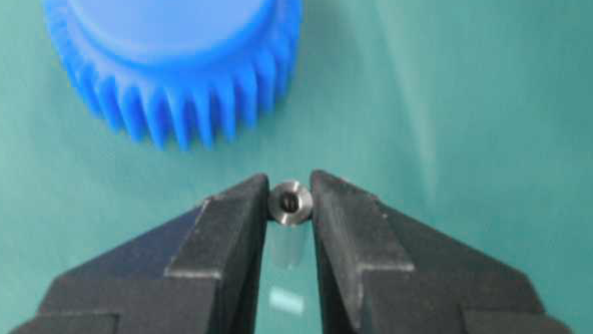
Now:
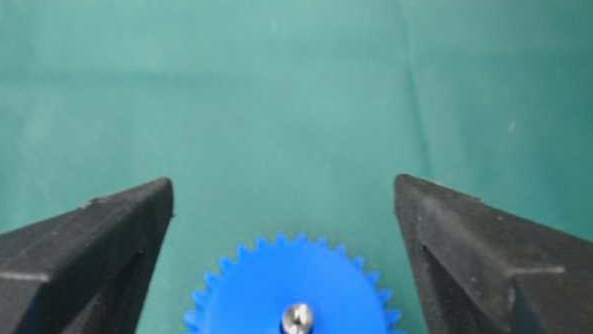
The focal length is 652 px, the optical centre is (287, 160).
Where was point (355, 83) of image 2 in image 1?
out of view
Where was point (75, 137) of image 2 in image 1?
out of view
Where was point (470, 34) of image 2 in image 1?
out of view
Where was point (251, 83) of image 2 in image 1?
out of view
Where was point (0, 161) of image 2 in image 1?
out of view
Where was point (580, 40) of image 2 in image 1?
out of view
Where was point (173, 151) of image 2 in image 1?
out of view
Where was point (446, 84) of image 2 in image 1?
out of view
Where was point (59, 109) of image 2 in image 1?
out of view
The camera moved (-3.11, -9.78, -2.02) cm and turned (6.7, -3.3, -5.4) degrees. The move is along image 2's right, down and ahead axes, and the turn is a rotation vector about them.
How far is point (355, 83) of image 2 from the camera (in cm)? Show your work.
Same point in image 1: out of view, so can't triangulate
Depth ≈ 30.7 cm
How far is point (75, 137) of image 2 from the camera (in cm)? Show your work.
Same point in image 1: out of view, so can't triangulate
Depth ≈ 29.5 cm
